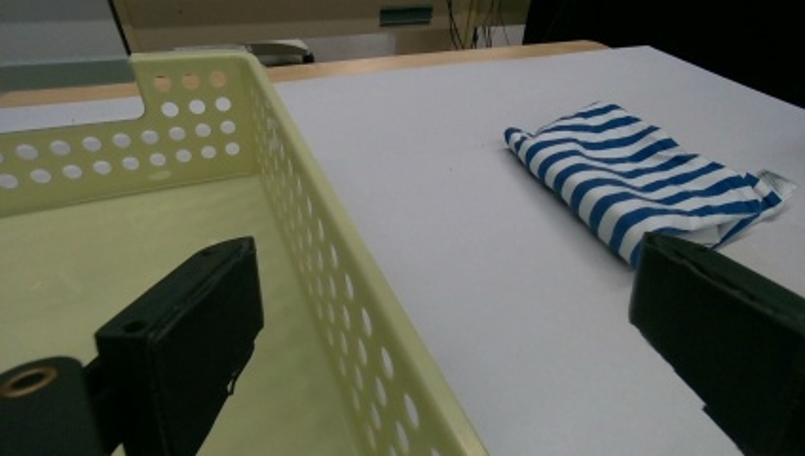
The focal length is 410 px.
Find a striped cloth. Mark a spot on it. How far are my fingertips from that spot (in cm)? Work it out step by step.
Where the fingertips would meet: pixel (440, 251), depth ≈ 11.2 cm
Striped cloth: pixel (638, 185), depth ≈ 28.5 cm
Ahead = object depth − fingertip depth = 28.5 − 11.2 = 17.3 cm
Right of the fingertips ≈ 15.6 cm
Down from the fingertips ≈ -3.6 cm
Straight-line distance = √(ahead² + right² + down²) = √(17.3² + 15.6² + (-3.6)²) = 23.6 cm
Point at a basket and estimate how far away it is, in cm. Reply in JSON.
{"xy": [126, 192], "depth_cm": 25.8}
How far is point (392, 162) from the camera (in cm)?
31.6
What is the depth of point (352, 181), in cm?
29.4
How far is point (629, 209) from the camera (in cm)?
24.3
